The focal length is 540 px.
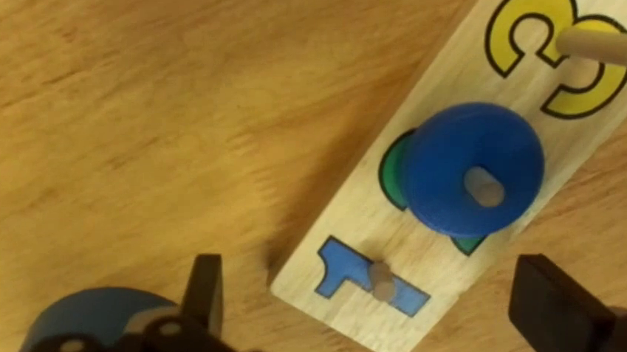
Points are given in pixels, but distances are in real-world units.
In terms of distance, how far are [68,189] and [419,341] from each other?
4.99 inches

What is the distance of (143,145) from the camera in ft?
0.544

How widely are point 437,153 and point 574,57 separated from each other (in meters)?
0.046

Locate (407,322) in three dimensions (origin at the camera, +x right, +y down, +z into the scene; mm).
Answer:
(31, 49, 180)

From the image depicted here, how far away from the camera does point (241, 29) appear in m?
0.156

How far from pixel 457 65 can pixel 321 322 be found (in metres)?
0.096

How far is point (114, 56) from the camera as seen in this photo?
0.157 metres

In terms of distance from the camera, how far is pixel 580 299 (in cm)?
13.4

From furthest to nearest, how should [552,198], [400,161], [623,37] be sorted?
1. [552,198]
2. [400,161]
3. [623,37]

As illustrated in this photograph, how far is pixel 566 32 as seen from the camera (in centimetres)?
15.0

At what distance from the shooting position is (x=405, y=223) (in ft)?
0.549

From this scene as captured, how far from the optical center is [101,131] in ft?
0.537

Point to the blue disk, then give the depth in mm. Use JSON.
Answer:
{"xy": [444, 168], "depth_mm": 146}

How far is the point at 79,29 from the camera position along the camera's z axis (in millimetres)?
154

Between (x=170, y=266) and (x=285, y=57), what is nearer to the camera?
(x=285, y=57)

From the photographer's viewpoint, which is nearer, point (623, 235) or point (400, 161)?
point (400, 161)

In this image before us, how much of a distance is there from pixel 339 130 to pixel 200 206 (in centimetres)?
5.1

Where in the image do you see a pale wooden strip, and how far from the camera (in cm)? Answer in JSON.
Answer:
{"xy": [417, 249], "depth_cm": 17.0}

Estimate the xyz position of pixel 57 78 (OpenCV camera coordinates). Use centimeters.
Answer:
(-7.6, -2.9, 15.8)
